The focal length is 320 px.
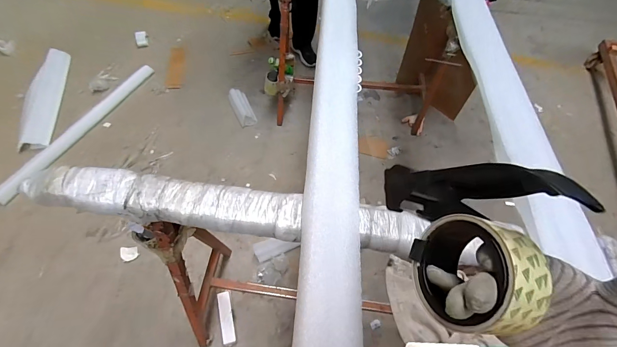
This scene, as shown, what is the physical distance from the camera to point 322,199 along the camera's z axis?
1.871 ft

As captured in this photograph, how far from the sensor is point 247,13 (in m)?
2.499

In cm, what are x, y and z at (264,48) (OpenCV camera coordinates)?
(-30.9, -88.2, 224.7)

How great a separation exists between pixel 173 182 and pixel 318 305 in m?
0.368

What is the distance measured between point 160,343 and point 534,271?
4.363 feet

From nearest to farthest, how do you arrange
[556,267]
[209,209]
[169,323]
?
[556,267]
[209,209]
[169,323]

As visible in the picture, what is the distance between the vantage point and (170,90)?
202.4 cm

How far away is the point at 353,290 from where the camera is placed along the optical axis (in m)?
0.500

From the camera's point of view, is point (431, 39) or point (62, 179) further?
point (431, 39)

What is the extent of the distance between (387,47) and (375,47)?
11.1 cm

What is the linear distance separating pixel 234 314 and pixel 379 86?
55.28 inches

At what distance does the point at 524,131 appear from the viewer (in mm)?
712

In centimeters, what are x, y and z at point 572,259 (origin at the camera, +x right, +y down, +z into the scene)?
(46.3, 15.1, 55.5)

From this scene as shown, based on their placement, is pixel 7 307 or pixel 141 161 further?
pixel 141 161

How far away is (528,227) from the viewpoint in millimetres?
613

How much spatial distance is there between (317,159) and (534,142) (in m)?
0.483

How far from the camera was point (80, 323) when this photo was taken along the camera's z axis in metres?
1.271

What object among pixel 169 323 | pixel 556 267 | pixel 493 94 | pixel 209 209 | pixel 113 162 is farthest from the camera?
pixel 113 162

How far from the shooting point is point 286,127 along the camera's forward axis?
6.079 feet

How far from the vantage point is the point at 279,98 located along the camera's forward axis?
1775 mm

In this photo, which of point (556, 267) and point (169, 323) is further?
point (169, 323)

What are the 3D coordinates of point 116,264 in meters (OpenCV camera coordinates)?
(-0.832, 0.393, 1.373)

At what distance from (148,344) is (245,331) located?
0.356 metres
